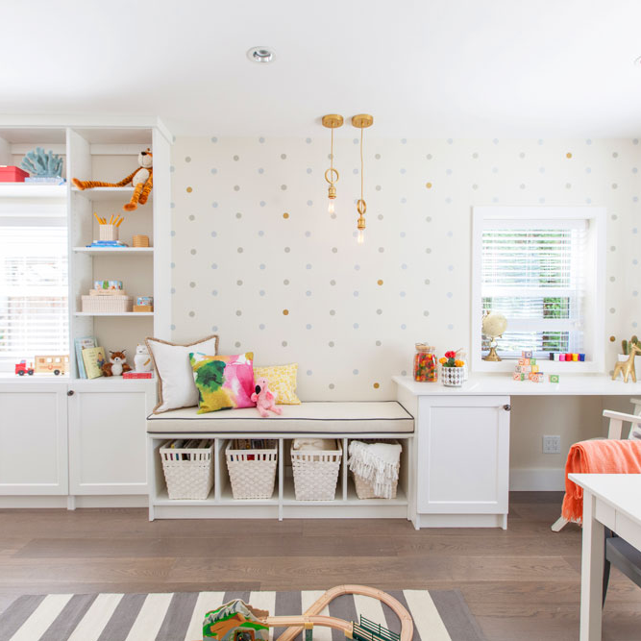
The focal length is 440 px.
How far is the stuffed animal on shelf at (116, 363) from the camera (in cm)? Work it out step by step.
Edges: (101, 368), (131, 369)
Real span: about 20.0 cm
Span in the image = sqrt((131 - 101)^2 + (369 - 368)^2) = 30 px
Distance = focal length * real span / span in the image = 440 * 20.0 / 30 = 293.3 cm
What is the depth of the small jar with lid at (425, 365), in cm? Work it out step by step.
Edges: (426, 343), (425, 382)
Real span: about 25.3 cm
Span in the image = sqrt((426 - 425)^2 + (382 - 343)^2) = 39 px
Distance = focal length * real span / span in the image = 440 * 25.3 / 39 = 285.4 cm
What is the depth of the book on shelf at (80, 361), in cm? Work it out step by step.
Edges: (85, 336), (85, 378)
Real span: about 26.8 cm
Span in the image = 378 - 336 = 42 px
Distance = focal length * real span / span in the image = 440 * 26.8 / 42 = 280.8 cm
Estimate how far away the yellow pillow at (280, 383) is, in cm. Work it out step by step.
Edges: (255, 381), (297, 381)
Real span: about 27.9 cm
Span in the image = 297 - 255 = 42 px
Distance = focal length * real span / span in the image = 440 * 27.9 / 42 = 292.3 cm
